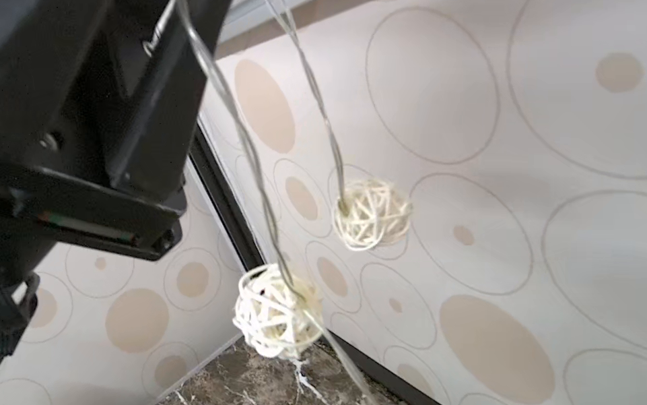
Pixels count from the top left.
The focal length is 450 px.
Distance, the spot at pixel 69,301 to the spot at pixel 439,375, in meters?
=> 0.518 meters
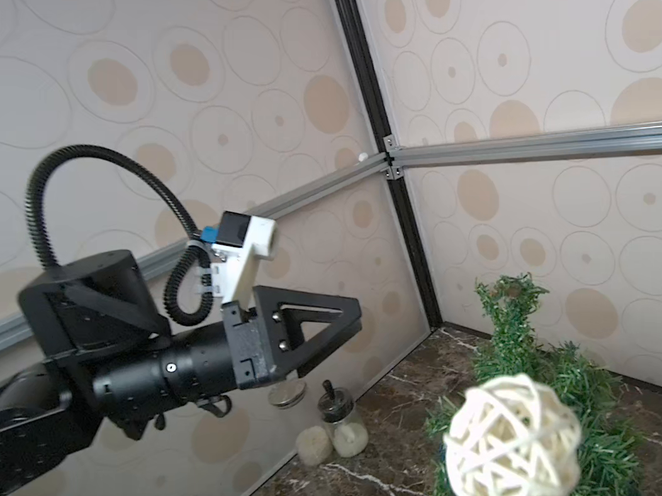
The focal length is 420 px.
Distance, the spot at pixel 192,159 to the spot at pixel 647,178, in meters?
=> 0.724 meters
